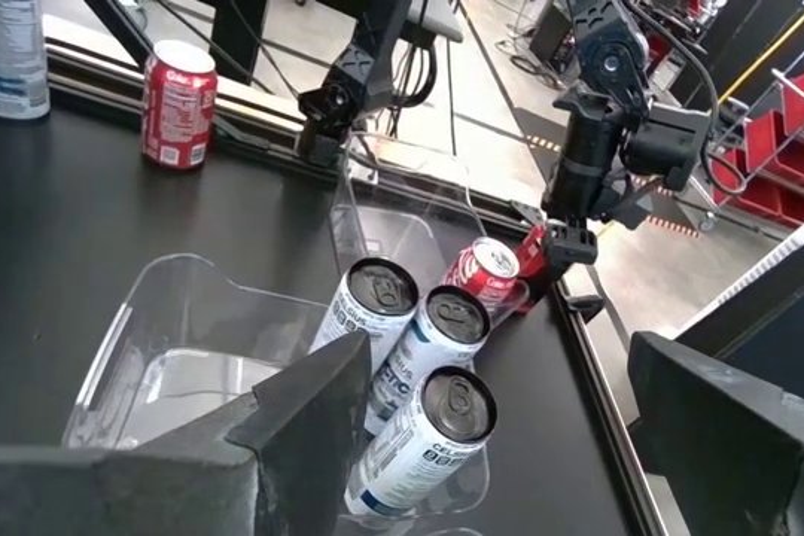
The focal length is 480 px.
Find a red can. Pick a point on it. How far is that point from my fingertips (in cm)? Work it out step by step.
Where the fingertips would meet: at (500, 351), depth ≈ 10.9 cm
Red can: at (180, 90), depth ≈ 47.5 cm
Forward = object depth - fingertip depth = 47.5 - 10.9 = 36.6 cm
Right of the fingertips ≈ -28.2 cm
Down from the fingertips ≈ -19.7 cm
Total distance = √(forward² + right² + down²) = √(36.6² + (-28.2)² + (-19.7)²) = 50.2 cm
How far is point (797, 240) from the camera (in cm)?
188.9
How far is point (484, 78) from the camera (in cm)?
377.9
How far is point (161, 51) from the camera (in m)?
0.47
